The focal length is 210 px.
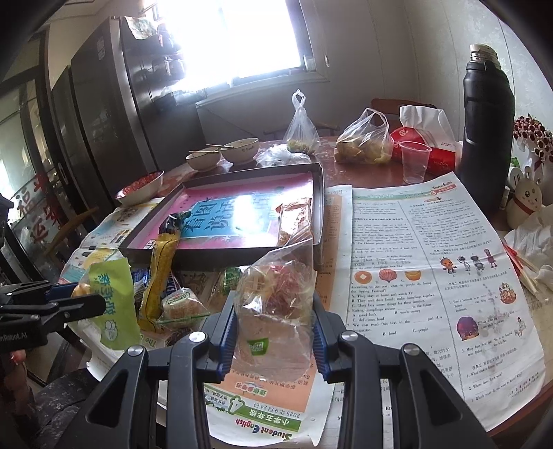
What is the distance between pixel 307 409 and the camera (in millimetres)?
116

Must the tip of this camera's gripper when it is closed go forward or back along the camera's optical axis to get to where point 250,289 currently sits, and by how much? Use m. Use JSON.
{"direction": "back", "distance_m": 0.030}

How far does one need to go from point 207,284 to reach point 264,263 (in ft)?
0.503

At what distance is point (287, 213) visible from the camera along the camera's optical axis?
10.05 inches

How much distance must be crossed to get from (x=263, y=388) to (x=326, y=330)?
3.85 inches

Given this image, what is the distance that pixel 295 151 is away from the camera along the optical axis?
559 millimetres

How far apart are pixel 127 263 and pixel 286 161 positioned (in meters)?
0.378

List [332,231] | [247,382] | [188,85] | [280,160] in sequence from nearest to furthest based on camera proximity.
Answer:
[247,382], [332,231], [280,160], [188,85]

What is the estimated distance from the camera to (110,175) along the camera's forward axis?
3.131 feet

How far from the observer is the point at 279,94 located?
1131mm

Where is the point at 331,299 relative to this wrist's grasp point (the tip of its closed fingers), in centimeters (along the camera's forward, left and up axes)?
(6.2, -5.4, -1.8)

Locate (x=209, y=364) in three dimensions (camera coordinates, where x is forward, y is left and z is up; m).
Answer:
(0.066, 0.024, -0.045)

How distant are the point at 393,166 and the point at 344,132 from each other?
14.7 cm

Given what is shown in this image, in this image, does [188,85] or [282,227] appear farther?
[188,85]

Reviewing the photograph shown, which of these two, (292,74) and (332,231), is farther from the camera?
(292,74)

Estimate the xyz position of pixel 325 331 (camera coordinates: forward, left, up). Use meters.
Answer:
(0.082, -0.021, -0.038)

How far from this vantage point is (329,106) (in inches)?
43.93

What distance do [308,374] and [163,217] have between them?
1.209 feet

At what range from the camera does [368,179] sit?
0.373 m

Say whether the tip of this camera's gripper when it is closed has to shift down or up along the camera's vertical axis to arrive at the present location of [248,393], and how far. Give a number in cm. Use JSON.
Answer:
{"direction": "down", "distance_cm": 8.1}

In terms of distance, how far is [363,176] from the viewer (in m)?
0.386

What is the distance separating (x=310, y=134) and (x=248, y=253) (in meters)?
0.439

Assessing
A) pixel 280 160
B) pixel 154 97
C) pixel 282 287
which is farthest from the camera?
pixel 154 97

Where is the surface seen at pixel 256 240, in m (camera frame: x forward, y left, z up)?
(0.267, 0.022, 0.001)

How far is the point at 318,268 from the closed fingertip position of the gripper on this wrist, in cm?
9.7

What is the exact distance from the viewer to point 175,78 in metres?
0.887

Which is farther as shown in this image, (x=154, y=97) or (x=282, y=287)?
(x=154, y=97)
